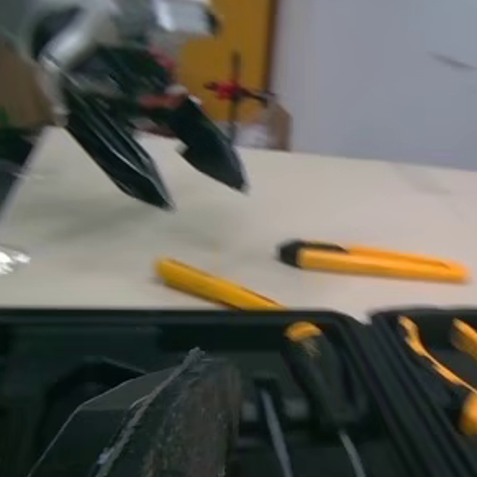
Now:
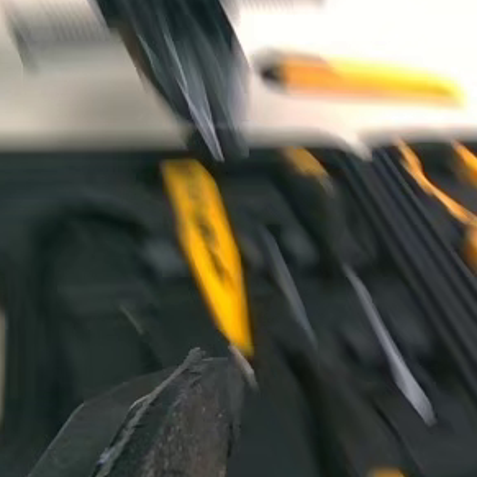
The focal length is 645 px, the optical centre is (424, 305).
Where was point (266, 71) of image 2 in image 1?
[283, 250]
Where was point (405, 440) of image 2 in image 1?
out of view
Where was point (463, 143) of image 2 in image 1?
[462, 316]
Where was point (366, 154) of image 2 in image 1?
[365, 319]
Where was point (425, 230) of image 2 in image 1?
[416, 392]
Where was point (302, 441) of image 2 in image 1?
out of view
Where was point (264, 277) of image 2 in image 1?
[255, 431]
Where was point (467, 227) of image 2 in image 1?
[460, 392]
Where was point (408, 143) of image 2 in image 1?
[410, 315]
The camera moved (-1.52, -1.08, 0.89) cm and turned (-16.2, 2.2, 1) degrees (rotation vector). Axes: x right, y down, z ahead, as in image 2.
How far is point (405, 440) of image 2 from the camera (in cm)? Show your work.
In image 1: out of view, so can't triangulate
Depth by eye: about 20.5 cm
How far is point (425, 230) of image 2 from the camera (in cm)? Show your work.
In image 1: (416, 392)
Lens distortion: small
With the camera's turn undone = (416, 392) rotated by (16.2, -2.2, -1) degrees = (391, 209)
Shift in x = 391 - 425 = -34 px
Pixels from centre = 391 - 424 = -33 px
Depth = (focal length * move right - pixels from centre * move ahead) / shift = (645 * (-1.52) - (-33) * 0.89) / (-34) = (-980.4 - (-29.37)) / (-34) = -951.03 / (-34) = 28.0 cm
